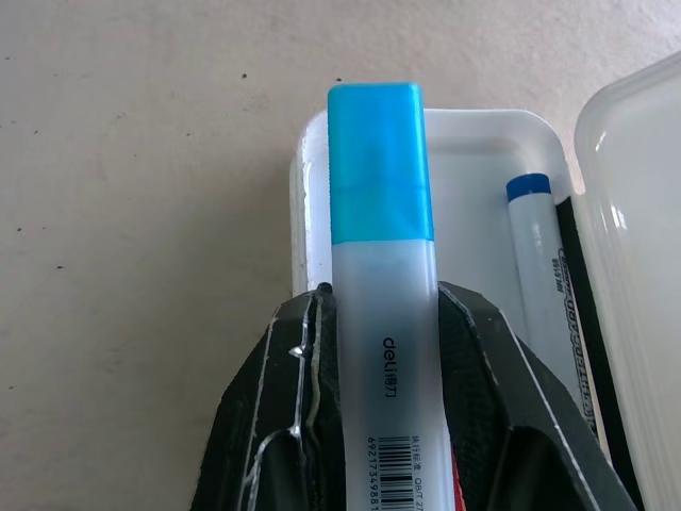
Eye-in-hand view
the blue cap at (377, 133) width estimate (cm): 2
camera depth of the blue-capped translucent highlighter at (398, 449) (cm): 8
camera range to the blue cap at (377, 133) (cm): 9
